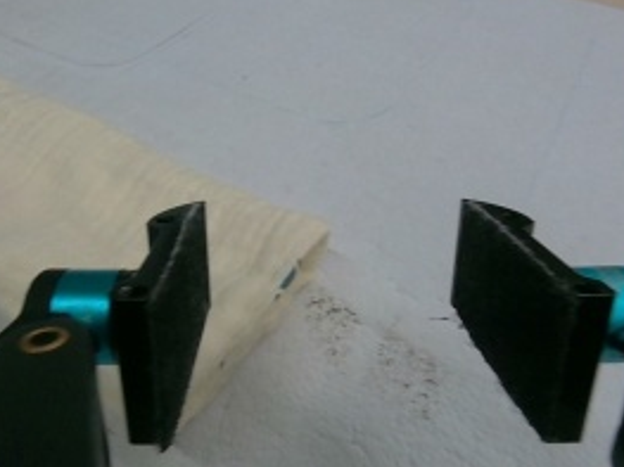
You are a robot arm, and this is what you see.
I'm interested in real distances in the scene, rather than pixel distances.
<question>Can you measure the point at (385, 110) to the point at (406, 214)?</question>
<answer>6.8 centimeters</answer>
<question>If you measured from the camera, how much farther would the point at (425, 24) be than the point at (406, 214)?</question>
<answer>9.9 centimeters</answer>
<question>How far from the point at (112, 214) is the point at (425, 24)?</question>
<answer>22.3 centimeters</answer>
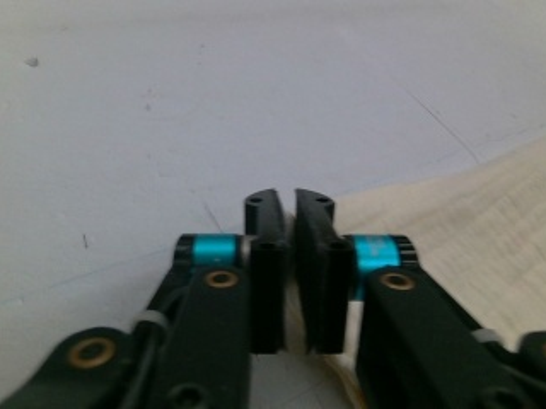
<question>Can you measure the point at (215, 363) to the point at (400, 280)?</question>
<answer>4.0 centimeters</answer>
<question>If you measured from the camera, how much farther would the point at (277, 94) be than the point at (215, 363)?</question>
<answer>14.3 centimeters</answer>
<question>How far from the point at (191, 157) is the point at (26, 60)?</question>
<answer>9.6 centimeters</answer>
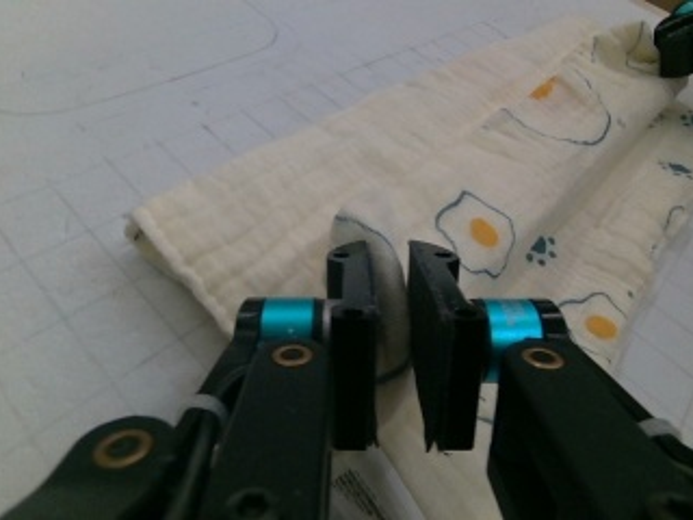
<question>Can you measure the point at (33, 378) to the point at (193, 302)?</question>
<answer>4.3 centimeters</answer>
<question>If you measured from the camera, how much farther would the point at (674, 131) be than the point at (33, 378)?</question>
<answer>15.7 centimeters</answer>
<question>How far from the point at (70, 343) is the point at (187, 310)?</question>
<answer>3.1 centimeters</answer>
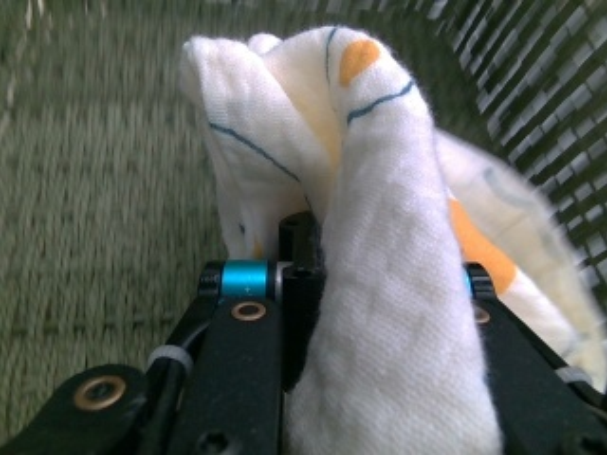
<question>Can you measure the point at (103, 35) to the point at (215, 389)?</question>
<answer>22.3 centimeters</answer>
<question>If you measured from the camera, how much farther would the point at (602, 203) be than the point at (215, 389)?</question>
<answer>12.2 centimeters</answer>
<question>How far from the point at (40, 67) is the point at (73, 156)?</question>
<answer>5.8 centimeters</answer>
